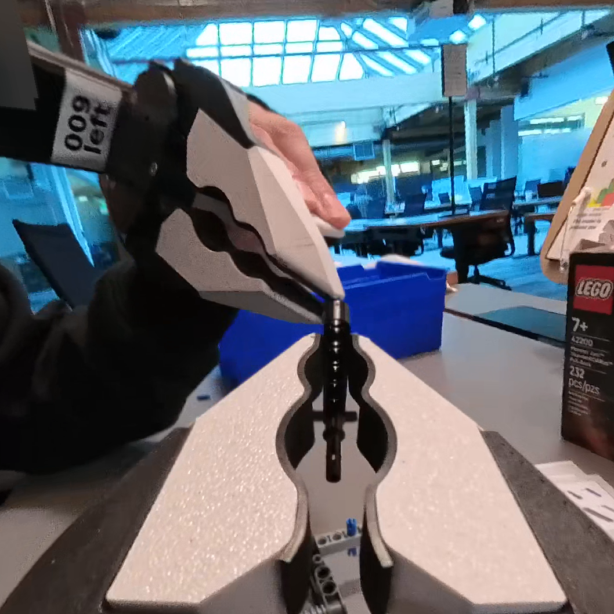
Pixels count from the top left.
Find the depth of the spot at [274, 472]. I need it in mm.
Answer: 81 mm
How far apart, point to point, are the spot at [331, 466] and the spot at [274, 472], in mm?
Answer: 61 mm
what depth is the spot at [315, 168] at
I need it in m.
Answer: 0.222 m
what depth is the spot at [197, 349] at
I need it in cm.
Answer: 35.0 cm
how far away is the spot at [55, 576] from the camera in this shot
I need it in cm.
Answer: 6.3 cm
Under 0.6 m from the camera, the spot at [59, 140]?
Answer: Yes
